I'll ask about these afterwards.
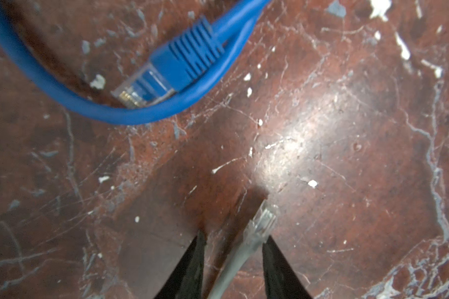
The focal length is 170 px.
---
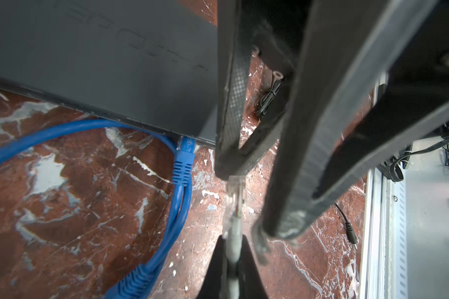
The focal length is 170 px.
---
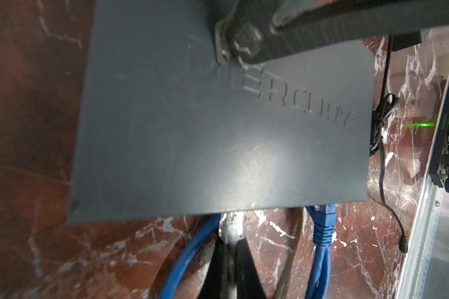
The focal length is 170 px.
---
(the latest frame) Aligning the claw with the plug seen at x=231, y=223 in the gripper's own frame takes 0 centimetres to the right and 2 centimetres up.
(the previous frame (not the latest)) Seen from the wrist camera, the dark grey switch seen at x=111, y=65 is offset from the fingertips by 7 centimetres to the left.
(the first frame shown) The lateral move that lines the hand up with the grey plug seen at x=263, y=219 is 2 centimetres to the right.
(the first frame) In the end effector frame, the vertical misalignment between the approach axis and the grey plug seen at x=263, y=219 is 1 centimetre up.
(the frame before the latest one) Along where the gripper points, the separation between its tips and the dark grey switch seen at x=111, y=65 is 6 centimetres.
